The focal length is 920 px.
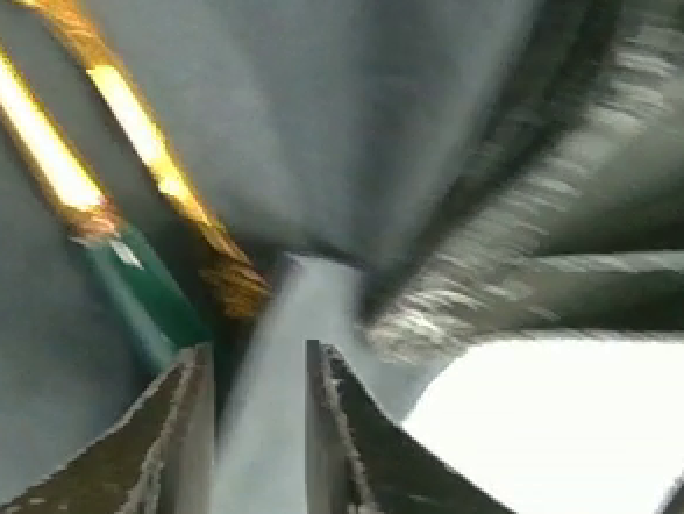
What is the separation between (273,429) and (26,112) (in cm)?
8.2

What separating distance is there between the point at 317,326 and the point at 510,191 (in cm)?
5.3

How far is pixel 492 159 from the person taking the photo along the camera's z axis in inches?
6.52

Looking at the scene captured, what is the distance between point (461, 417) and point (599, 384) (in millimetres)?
64

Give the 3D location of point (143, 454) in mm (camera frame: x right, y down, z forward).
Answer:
(-22, 22, 100)

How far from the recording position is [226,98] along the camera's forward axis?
0.554ft

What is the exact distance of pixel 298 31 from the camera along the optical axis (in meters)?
0.18

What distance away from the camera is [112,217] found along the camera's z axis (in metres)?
0.15

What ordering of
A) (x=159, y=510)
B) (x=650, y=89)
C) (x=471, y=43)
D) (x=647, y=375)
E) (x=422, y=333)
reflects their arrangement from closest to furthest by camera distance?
(x=159, y=510) < (x=650, y=89) < (x=422, y=333) < (x=471, y=43) < (x=647, y=375)

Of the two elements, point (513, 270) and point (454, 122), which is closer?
point (513, 270)

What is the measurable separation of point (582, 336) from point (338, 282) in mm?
50

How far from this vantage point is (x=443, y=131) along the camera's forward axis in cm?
21.2

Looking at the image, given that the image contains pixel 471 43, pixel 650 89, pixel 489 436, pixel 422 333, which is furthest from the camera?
pixel 489 436

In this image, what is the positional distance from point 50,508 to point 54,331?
0.08 metres

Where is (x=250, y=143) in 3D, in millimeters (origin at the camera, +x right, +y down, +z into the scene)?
(-18, -22, 175)

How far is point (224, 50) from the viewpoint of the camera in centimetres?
16.6

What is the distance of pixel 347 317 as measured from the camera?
195 mm

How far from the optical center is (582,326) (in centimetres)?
18.5

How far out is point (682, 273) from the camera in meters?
0.18

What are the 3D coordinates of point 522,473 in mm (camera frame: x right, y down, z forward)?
(51, 62, 267)

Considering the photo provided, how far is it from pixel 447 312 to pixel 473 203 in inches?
1.06

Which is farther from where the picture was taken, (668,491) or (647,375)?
(668,491)

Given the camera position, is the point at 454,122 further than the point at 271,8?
Yes
